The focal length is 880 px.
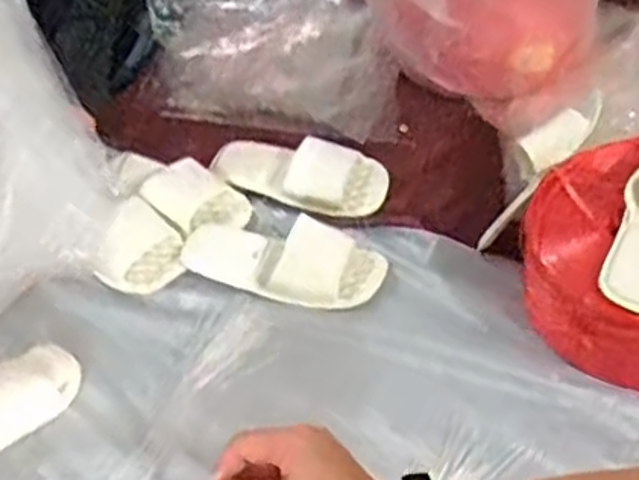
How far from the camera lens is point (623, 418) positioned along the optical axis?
0.869m

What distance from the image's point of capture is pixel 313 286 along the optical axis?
3.438 ft

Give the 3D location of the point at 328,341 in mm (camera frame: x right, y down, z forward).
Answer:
(11, 115, 1000)

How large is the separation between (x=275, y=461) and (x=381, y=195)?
23.26 inches

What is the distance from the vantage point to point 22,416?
3.040 ft

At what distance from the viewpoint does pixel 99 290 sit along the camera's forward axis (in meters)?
1.111

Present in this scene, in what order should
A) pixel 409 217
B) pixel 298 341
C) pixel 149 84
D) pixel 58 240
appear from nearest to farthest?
pixel 58 240 < pixel 298 341 < pixel 409 217 < pixel 149 84

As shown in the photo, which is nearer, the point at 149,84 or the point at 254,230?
the point at 254,230

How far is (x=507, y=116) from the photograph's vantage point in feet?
4.001

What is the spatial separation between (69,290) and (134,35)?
39.8 cm

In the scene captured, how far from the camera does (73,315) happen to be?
1.081 metres

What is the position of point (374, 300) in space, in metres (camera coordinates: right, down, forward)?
(0.065, 0.070, 1.031)

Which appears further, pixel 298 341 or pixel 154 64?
pixel 154 64

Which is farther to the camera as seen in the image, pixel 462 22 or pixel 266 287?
pixel 462 22

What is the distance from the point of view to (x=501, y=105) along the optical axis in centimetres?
121.3

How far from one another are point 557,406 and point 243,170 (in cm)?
53.5

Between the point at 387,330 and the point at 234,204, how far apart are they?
294 millimetres

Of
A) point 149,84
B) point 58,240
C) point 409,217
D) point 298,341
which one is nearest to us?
point 58,240

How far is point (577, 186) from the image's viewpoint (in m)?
0.923

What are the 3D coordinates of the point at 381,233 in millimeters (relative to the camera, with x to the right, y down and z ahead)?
(78, -8, 1098)

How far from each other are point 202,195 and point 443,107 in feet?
1.179

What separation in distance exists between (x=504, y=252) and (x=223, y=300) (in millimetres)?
335

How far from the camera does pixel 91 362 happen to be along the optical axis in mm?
1021
